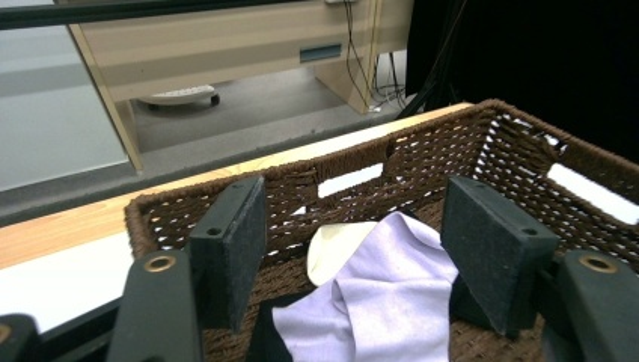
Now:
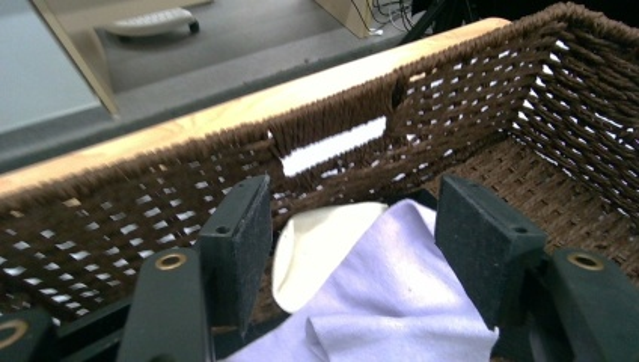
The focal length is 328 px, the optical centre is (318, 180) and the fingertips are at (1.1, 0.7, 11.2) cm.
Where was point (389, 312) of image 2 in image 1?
[385, 280]
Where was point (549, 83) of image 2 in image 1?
[491, 147]
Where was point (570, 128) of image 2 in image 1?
[507, 177]
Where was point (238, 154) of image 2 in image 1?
[295, 178]
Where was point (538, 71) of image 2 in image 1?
[483, 140]
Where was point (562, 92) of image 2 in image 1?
[499, 153]
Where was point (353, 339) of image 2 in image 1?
[362, 293]
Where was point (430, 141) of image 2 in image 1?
[412, 181]
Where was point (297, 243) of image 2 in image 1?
[323, 244]
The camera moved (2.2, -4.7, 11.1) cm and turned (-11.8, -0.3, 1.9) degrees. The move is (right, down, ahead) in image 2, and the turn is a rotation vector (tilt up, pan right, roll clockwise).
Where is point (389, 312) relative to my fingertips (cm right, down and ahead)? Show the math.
In image 1: (385, 280)
Lens distortion: small
Corrected for the turn = (385, 280) rotated by (11.8, 0.3, -1.9) degrees = (386, 207)
Parallax in y = 207 − 312 = -105 px
Pixels from centre = 207 − 180 = 27 px
Depth = (focal length × move down − pixels from centre × move ahead) / parallax = (328 × (-4.7) − 27 × 11.1) / (-105) = (-1541.6 − 299.7) / (-105) = -1841.3 / (-105) = 17.5 cm
Right of the camera = (x − centre x) × depth / focal length = (389 − 318) × 17.5 / 328 = 3.8 cm
Down from the camera = (y − centre y) × depth / focal length = (312 − 180) × 17.5 / 328 = 7.0 cm
Offset = (right, down, depth) − fingertips = (3.8, 7.0, 17.5) − (1.1, 0.7, 11.2) = (2.7, 6.3, 6.3) cm
Between the fingers? no
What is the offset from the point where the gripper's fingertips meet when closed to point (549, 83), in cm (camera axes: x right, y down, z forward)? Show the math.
In image 1: (491, 147)
Lens distortion: small
Corrected for the turn = (491, 147) rotated by (11.8, 0.3, -1.9) degrees = (499, 70)
Parallax in x = 499 − 549 = -50 px
Pixels from centre = 499 − 318 = 181 px
Depth = (focal length × move right − pixels from centre × move ahead) / parallax = (328 × 2.2 − 181 × 11.1) / (-50) = (721.6 − 2009.1) / (-50) = -1287.5 / (-50) = 25.8 cm
Right of the camera ≈ 18.4 cm
Down from the camera ≈ -7.7 cm
Offset = (right, down, depth) − fingertips = (18.4, -7.7, 25.8) − (1.1, 0.7, 11.2) = (17.3, -8.4, 14.6) cm
Between the fingers? no
